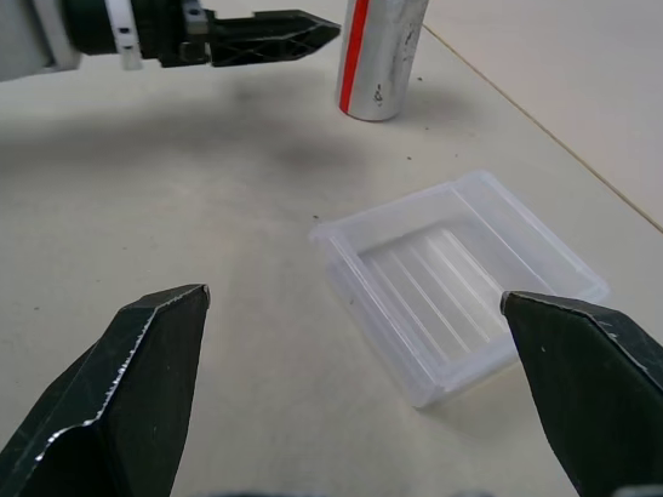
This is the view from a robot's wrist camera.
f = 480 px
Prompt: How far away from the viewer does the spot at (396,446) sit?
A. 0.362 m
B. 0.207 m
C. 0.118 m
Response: B. 0.207 m

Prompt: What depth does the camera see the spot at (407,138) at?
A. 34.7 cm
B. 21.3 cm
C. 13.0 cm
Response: A. 34.7 cm

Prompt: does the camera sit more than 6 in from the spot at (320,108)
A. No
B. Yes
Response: B. Yes

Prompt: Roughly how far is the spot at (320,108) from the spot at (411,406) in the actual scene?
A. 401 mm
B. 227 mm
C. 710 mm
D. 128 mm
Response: B. 227 mm

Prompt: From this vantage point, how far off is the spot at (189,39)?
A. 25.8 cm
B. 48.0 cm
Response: A. 25.8 cm

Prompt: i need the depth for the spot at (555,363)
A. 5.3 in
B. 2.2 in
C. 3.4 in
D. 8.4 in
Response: C. 3.4 in

